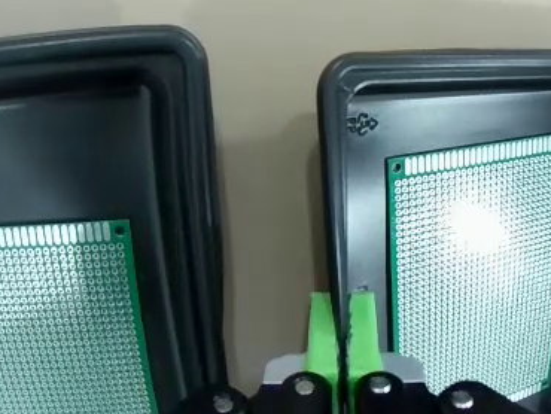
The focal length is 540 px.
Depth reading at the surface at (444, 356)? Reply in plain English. The photo places the surface at (444, 356) at a depth of 19.2 centimeters.
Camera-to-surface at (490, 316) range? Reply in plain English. From the lens, the surface at (490, 316) is about 19.2 centimeters away.
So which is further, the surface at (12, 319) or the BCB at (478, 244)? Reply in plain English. For the surface at (12, 319) versus the BCB at (478, 244), the deeper object is the BCB at (478, 244).
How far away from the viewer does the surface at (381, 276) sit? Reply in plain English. The distance from the camera to the surface at (381, 276) is 17.6 centimeters.
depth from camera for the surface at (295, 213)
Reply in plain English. Measured from the camera, the surface at (295, 213) is 17.0 centimeters away.
